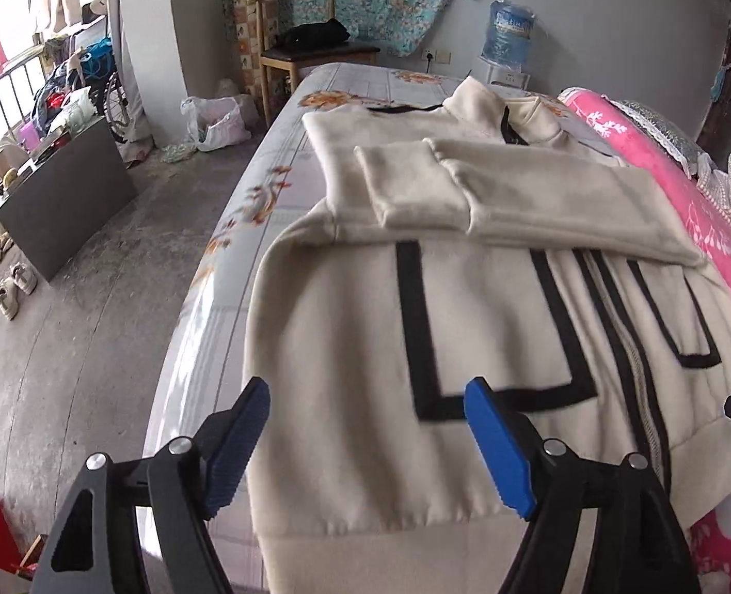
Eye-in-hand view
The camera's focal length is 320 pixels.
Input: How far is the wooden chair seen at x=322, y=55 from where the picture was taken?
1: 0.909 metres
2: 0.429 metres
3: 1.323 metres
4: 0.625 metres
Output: 1
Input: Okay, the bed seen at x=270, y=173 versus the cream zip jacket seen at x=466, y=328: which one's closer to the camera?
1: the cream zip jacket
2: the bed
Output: 1
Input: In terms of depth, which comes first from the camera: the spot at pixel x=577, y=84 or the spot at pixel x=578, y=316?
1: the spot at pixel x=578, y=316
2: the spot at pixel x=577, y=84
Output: 1
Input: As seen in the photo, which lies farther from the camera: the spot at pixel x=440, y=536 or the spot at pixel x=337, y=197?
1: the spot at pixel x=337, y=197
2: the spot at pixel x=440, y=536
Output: 1
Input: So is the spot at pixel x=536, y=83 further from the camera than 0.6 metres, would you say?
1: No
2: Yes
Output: 2
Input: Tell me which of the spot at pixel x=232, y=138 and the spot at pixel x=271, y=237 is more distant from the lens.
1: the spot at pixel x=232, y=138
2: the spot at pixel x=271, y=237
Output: 1
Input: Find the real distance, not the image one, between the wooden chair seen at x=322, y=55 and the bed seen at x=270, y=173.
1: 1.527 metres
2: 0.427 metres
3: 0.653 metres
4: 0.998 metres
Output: 4
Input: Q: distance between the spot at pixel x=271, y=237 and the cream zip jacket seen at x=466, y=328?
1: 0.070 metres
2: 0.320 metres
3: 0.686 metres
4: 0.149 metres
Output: 4
